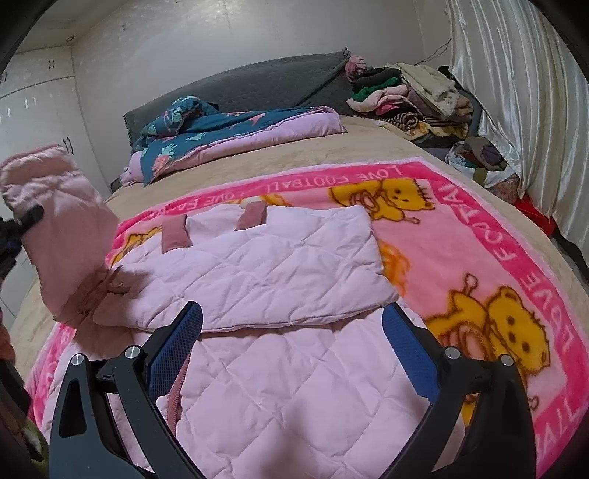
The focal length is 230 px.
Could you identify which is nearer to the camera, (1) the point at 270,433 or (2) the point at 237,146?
(1) the point at 270,433

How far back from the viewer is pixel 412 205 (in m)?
0.41

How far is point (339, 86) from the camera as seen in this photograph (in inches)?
60.60

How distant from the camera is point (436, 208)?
1.283ft

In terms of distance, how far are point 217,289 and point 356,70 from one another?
1921 millimetres

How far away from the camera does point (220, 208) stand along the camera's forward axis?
1.497 feet

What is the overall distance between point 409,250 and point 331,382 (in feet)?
0.78

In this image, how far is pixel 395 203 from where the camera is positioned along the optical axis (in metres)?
0.43

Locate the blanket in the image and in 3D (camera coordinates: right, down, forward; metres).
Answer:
[478,235], at (0.330, -0.010, 0.302)

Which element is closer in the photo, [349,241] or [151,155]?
[349,241]

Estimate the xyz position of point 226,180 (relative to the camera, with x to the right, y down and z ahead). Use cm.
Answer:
(-25.0, -22.7, 79.5)

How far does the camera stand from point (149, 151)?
1148mm

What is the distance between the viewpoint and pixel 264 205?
16.68 inches

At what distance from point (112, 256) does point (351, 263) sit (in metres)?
0.61

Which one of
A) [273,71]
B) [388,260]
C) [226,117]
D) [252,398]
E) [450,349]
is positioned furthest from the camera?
[273,71]

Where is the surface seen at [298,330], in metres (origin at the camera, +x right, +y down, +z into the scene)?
(0.006, 0.093, 0.224)

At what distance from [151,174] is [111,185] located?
4.018 ft

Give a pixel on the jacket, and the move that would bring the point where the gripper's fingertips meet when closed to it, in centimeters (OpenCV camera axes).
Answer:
[294, 386], offset (0.0, 9.4, 4.4)

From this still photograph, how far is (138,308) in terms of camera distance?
247mm
